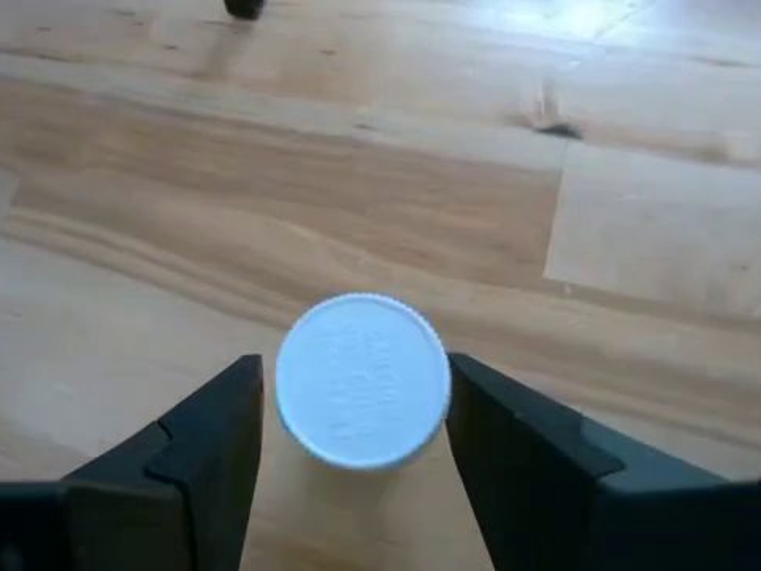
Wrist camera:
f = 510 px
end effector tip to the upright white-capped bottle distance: 1.1 inches
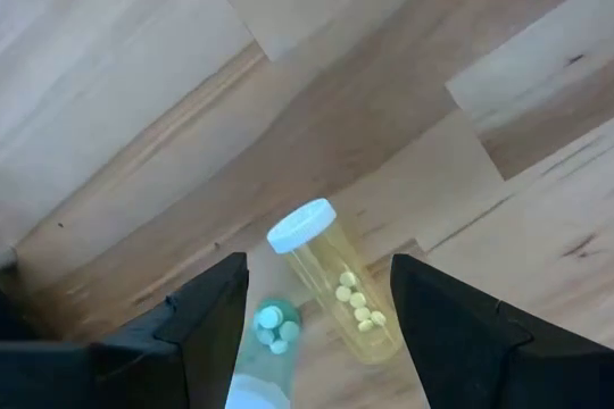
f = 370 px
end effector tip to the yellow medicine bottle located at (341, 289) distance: 1.9 inches
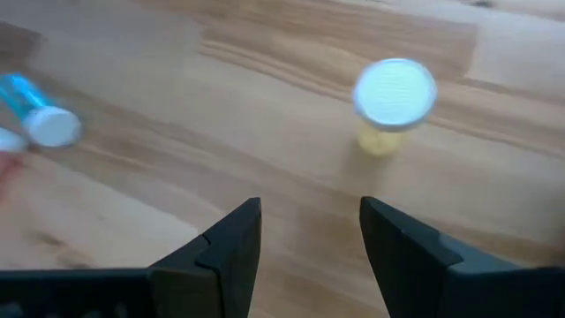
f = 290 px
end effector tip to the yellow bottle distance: 1.9 inches
